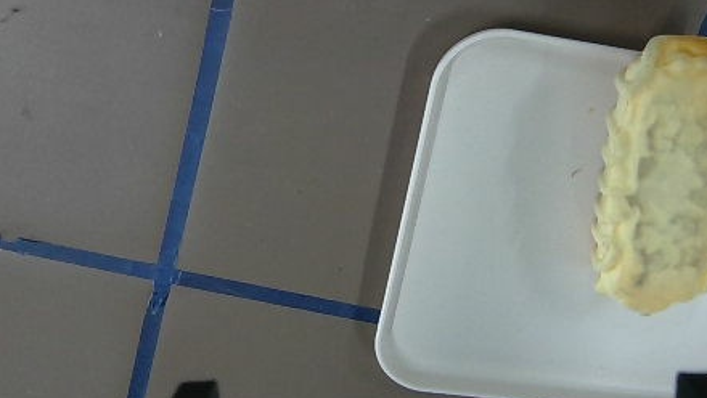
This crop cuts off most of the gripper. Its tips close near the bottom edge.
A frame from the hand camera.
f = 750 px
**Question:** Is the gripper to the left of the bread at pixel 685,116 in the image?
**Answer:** Yes

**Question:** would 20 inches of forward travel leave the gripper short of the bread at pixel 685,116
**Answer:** No

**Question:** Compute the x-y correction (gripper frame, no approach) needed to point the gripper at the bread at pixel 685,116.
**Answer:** Right 4.8 inches and up 1.6 inches

